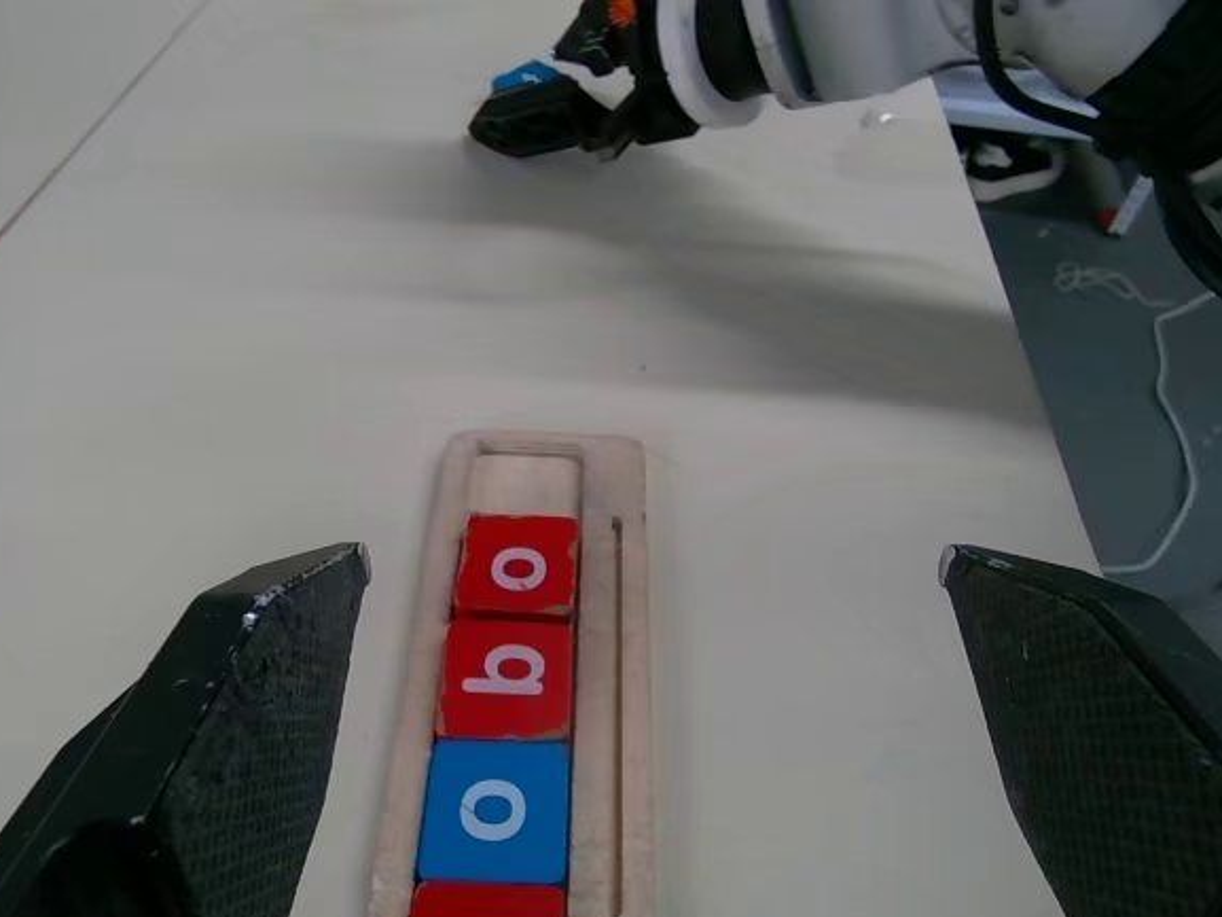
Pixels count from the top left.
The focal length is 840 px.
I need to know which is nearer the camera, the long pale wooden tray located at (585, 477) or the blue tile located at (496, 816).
Of the long pale wooden tray located at (585, 477) and the blue tile located at (496, 816), the camera is closer to the blue tile.
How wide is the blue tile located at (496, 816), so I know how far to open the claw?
From the image, the width of the blue tile located at (496, 816) is estimated at 3.1 centimetres.
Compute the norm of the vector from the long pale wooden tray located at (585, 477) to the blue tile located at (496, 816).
The long pale wooden tray located at (585, 477) and the blue tile located at (496, 816) sit about 10.0 centimetres from each other.
